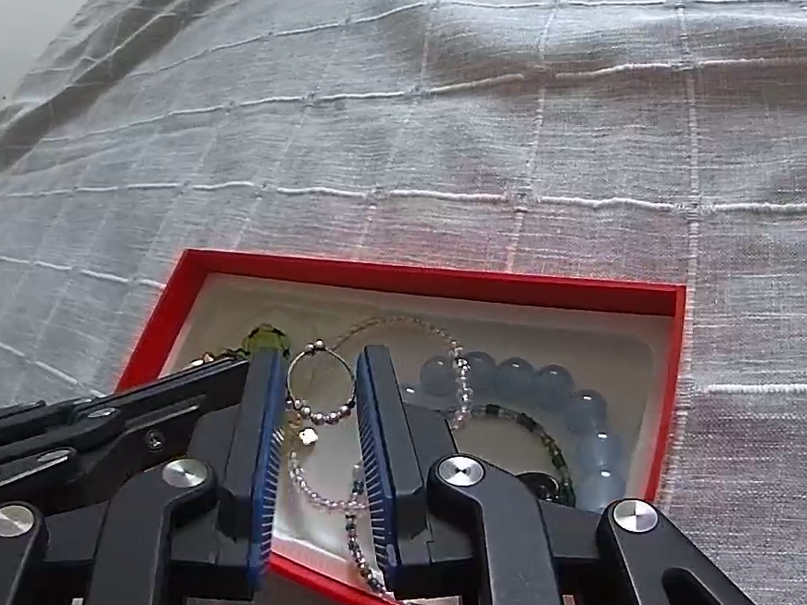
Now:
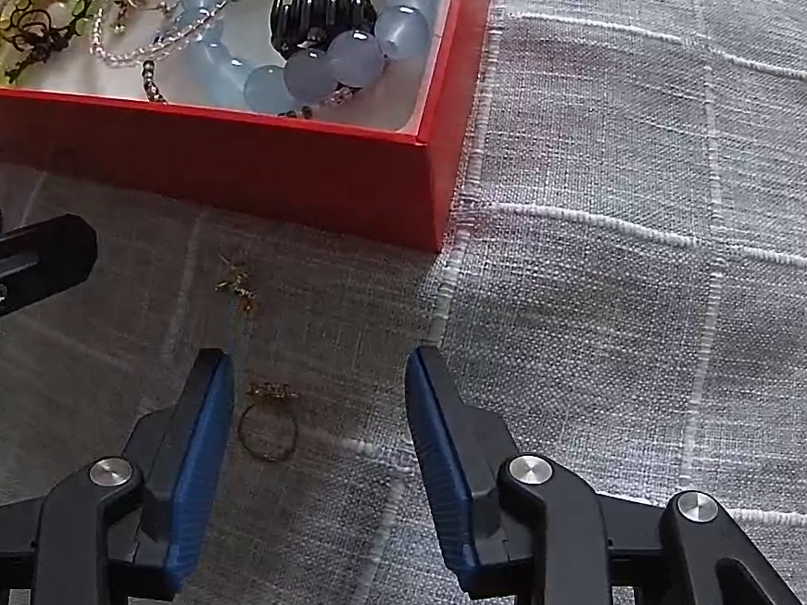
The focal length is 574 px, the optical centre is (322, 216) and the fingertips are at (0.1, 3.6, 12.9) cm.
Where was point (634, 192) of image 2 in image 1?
[789, 578]
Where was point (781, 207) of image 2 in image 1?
out of view
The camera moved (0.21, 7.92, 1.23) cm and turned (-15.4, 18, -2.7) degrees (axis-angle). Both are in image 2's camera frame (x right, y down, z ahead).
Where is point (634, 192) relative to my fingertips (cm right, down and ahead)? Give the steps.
In image 1: (789, 578)
Lens distortion: too large to triangulate
Depth ≈ 14.0 cm
Right of the camera ≈ 8.5 cm
Down from the camera ≈ -0.7 cm
From the fingertips = (right, down, depth) − fingertips = (8.5, -0.7, 14.0) − (0.1, 3.6, 12.9) = (8.4, -4.3, 1.1) cm
Would the fingertips close on that exact spot? no
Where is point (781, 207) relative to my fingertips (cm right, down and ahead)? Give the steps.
In image 1: out of view, so can't triangulate
Depth ≈ 12.7 cm
Right of the camera ≈ 13.4 cm
Down from the camera ≈ -0.3 cm
From the fingertips = (right, down, depth) − fingertips = (13.4, -0.3, 12.7) − (0.1, 3.6, 12.9) = (13.3, -3.9, -0.2) cm
Would the fingertips close on that exact spot? no
